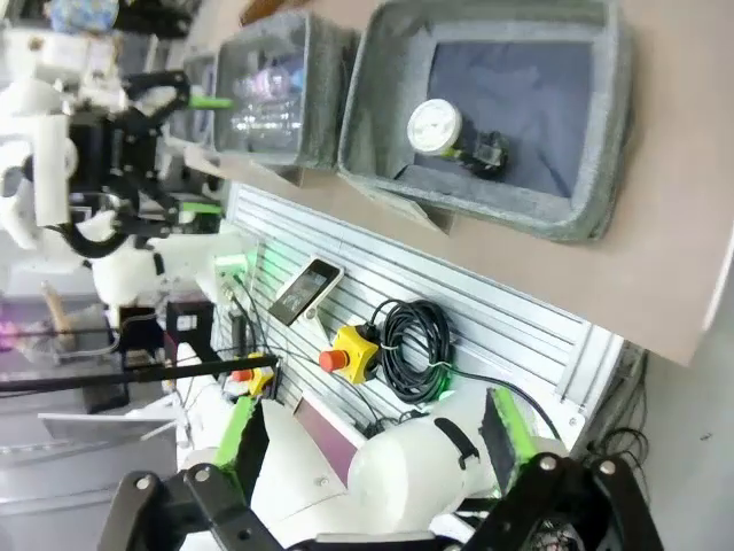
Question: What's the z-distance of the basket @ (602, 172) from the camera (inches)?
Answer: 10.8 in

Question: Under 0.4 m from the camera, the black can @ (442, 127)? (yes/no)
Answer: yes

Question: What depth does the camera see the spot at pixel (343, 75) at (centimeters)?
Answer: 52.2 cm

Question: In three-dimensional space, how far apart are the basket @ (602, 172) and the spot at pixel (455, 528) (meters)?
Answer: 0.460 m

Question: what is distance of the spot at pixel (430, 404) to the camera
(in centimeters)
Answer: 61.8 cm

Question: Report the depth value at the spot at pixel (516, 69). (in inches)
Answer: 14.7 in

